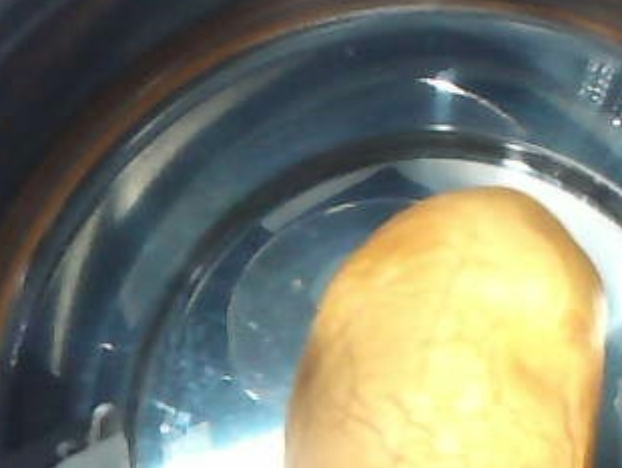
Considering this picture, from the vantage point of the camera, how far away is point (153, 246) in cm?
18.6

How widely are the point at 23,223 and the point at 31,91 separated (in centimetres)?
2.7

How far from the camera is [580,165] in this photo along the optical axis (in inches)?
6.92

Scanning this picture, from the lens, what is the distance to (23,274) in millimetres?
167

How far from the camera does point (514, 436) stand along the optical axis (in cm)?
12.5

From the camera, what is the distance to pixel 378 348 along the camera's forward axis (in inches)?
5.21

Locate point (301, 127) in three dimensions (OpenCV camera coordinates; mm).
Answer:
(-2, -21, 181)

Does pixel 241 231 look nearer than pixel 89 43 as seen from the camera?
No

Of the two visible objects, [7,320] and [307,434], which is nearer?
[307,434]

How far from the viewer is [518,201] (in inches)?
5.63

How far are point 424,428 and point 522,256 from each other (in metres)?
0.030

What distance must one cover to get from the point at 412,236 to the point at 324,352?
0.023m

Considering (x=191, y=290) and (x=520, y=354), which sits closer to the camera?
(x=520, y=354)

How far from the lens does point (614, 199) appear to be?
176mm

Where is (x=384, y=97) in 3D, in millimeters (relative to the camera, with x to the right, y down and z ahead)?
(14, -27, 178)

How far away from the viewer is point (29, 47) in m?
0.135

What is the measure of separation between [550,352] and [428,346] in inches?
0.72

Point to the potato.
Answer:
(440, 452)
